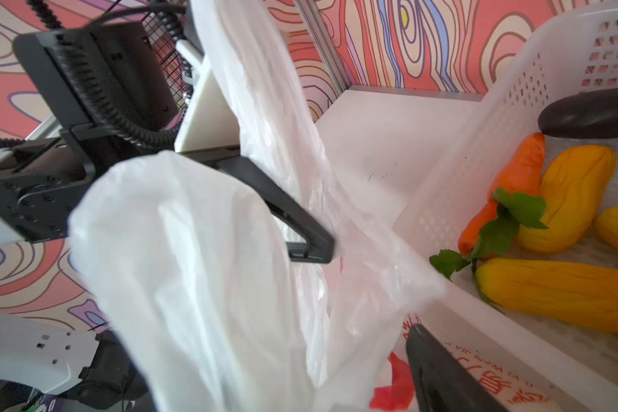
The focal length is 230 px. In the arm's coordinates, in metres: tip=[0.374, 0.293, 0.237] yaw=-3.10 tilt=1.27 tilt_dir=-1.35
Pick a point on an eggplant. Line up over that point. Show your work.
Eggplant: at (576, 116)
Spot straight below the gripper: (409, 387)
Error right in the image: about 0.246 m
Error up in the image: about 0.219 m
Image right, in the arm's axes = (cos(yaw), sin(yaw)) = (cos(-3.10), sin(-3.10)) = (-0.999, -0.042)
Image up, in the arm's axes = (-sin(yaw), cos(yaw)) = (0.042, -0.999)
Move = error right * image right + error up * image up = 0.246 * (-0.999, -0.042) + 0.219 * (0.042, -0.999) = (-0.237, -0.229) m
Target = tip + move = (0.374, 0.293) + (-0.237, -0.229) = (0.137, 0.064) m
Distance to move = sqrt((-0.237)^2 + (-0.229)^2) = 0.330 m
Lined up before the move (within 0.02 m)? 0.330 >= 0.02, so no
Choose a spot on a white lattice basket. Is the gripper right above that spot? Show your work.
White lattice basket: at (585, 57)
Spot straight below the gripper: (409, 387)
Error right in the image: about 0.288 m
Error up in the image: about 0.278 m
Image right, in the arm's axes = (cos(yaw), sin(yaw)) = (cos(-3.10), sin(-3.10)) = (-0.999, -0.042)
Image up, in the arm's axes = (-sin(yaw), cos(yaw)) = (0.042, -0.999)
Move = error right * image right + error up * image up = 0.288 * (-0.999, -0.042) + 0.278 * (0.042, -0.999) = (-0.276, -0.290) m
Target = tip + move = (0.374, 0.293) + (-0.276, -0.290) = (0.098, 0.003) m
Distance to move = sqrt((-0.276)^2 + (-0.290)^2) = 0.400 m
Lined up (within 0.02 m)? 0.400 >= 0.02, so no
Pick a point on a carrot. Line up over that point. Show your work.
Carrot: at (519, 178)
Spot straight below the gripper: (409, 387)
Error right in the image: about 0.156 m
Error up in the image: about 0.151 m
Image right, in the arm's axes = (cos(yaw), sin(yaw)) = (cos(-3.10), sin(-3.10)) = (-0.999, -0.042)
Image up, in the arm's axes = (-sin(yaw), cos(yaw)) = (0.042, -0.999)
Move = error right * image right + error up * image up = 0.156 * (-0.999, -0.042) + 0.151 * (0.042, -0.999) = (-0.150, -0.157) m
Target = tip + move = (0.374, 0.293) + (-0.150, -0.157) = (0.224, 0.136) m
Distance to move = sqrt((-0.150)^2 + (-0.157)^2) = 0.217 m
Lined up before the move (within 0.02 m)? 0.217 >= 0.02, so no
